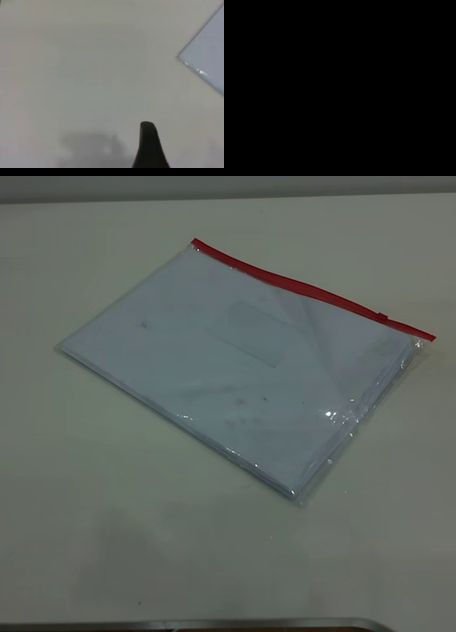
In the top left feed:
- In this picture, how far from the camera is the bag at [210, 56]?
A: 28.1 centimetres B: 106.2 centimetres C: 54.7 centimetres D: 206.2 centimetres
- C
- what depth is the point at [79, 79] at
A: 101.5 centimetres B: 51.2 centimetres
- B
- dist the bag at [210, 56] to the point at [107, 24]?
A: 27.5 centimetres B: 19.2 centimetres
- A
